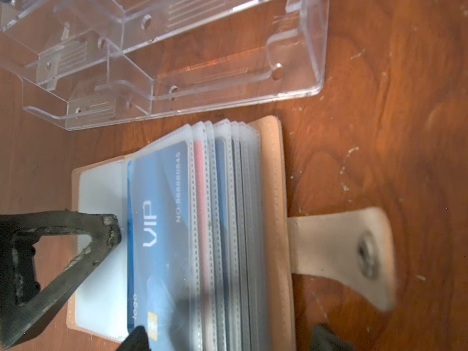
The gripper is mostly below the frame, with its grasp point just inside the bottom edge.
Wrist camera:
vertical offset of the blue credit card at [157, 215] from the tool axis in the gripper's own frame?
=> up 3.9 centimetres
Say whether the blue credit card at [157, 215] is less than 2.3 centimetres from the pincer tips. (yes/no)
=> no
